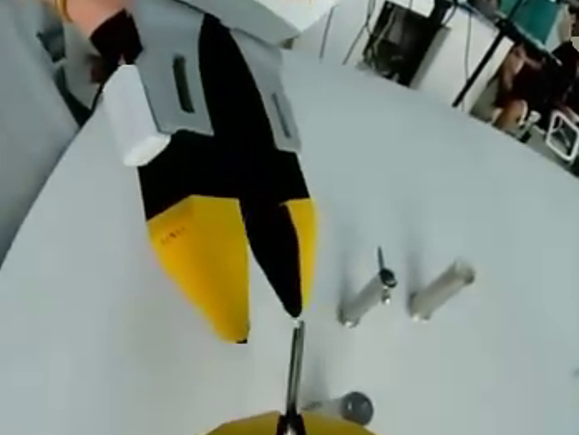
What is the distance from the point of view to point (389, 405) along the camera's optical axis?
0.713 feet

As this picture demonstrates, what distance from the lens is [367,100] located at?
0.463 metres

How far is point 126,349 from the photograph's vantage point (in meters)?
0.196

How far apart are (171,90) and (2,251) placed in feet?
0.891

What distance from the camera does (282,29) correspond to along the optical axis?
0.149 meters

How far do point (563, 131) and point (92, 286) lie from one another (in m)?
2.645

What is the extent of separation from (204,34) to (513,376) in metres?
0.354

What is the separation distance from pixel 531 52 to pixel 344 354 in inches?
90.59

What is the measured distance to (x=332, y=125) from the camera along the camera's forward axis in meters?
0.399

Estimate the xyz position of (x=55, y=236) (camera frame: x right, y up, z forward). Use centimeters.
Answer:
(-17.9, -1.0, 22.8)

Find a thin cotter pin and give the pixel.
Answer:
[292, 359]

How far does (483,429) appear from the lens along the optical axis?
22.0cm

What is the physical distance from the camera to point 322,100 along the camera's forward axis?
43.0 cm

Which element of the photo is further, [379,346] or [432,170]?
[432,170]

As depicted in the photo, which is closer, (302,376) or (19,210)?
(302,376)

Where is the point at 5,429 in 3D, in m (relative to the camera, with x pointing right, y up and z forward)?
(-0.178, -0.126, 0.135)

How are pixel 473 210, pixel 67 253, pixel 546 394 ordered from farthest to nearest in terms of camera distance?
pixel 473 210 → pixel 546 394 → pixel 67 253

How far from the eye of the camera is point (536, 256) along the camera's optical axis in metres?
0.375
